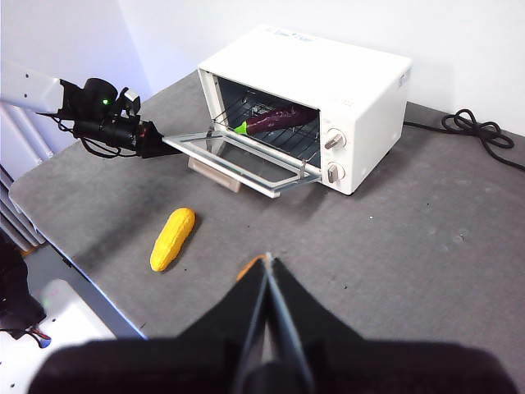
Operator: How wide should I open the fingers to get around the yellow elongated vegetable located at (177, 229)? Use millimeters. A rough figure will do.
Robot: 44
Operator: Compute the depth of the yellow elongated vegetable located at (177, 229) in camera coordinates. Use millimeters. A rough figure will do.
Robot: 670
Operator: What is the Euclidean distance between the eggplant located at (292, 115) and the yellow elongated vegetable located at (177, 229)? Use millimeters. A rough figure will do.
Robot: 297
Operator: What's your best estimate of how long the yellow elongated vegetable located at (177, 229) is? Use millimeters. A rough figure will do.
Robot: 128
